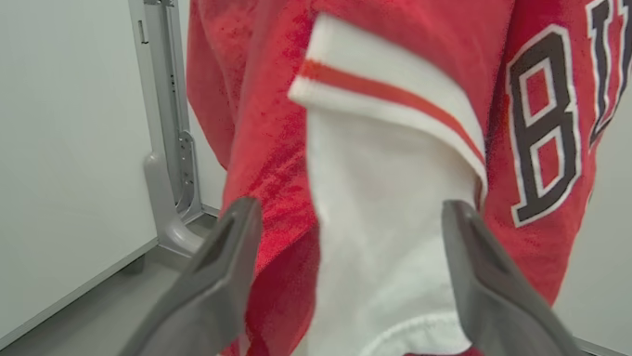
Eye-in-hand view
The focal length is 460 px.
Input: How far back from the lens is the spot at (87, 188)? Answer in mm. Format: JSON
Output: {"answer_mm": 713}
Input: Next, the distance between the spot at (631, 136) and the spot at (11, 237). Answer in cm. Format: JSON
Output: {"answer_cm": 82.0}
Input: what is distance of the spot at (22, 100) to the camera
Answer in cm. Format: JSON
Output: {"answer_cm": 59.1}
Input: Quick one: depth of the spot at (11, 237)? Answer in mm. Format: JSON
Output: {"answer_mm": 628}
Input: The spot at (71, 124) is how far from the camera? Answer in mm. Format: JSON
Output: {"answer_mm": 662}
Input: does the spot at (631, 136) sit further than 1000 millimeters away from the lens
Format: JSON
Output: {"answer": false}
